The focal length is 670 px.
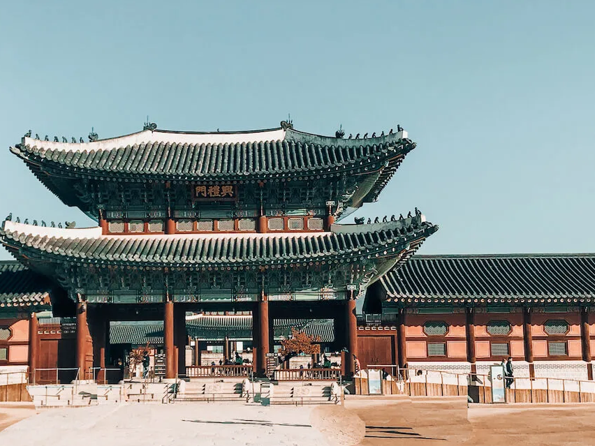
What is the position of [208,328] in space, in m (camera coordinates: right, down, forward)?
(-7.49, 8.85, 55.64)

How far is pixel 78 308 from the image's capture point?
95.7 feet

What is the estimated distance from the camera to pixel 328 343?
5305cm

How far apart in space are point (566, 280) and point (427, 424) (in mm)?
17813

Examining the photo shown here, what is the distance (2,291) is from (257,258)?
1184 cm

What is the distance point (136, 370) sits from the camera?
40.6 metres

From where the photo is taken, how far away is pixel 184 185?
31620 millimetres

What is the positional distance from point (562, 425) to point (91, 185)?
2236 centimetres

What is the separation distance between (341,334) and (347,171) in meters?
8.06

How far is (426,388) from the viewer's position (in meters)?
29.8

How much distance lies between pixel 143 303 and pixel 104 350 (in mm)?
5029

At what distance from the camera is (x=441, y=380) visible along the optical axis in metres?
30.5

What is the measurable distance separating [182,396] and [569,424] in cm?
1410

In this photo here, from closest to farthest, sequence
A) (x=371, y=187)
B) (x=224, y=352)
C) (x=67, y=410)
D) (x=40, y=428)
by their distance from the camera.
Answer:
(x=40, y=428)
(x=67, y=410)
(x=371, y=187)
(x=224, y=352)

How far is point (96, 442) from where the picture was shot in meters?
13.3

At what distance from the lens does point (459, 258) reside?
1398 inches

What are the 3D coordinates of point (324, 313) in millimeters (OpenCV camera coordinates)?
(1392, 4834, 36095)

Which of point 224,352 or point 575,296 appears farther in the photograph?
point 224,352

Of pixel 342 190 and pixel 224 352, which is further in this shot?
pixel 224 352

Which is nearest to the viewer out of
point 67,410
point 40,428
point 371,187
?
point 40,428

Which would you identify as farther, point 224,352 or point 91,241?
point 224,352

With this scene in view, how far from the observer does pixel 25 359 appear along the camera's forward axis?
28.9 m

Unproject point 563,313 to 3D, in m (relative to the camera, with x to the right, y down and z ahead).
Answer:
(12.23, 4.25, 32.34)
